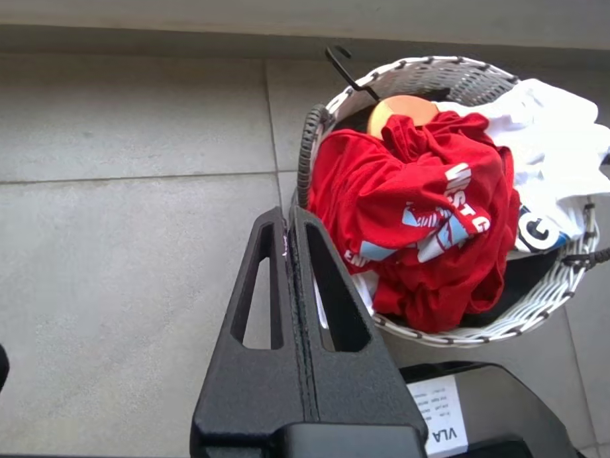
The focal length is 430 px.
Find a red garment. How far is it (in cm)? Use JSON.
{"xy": [414, 195], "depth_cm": 37.5}
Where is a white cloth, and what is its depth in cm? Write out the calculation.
Position in the image: (540, 116)
Edges: (510, 90), (585, 226)
Apparent size = √((585 − 510)² + (226 − 90)²) = 155 px
True size ≈ 18.9 cm
Distance = focal length × true size / apparent size = 430 × 18.9 / 155 = 52.4 cm
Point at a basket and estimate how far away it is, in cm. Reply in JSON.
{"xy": [478, 82], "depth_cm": 55.2}
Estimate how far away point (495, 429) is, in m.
0.553
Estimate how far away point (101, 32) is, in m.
0.735
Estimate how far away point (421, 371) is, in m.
0.555
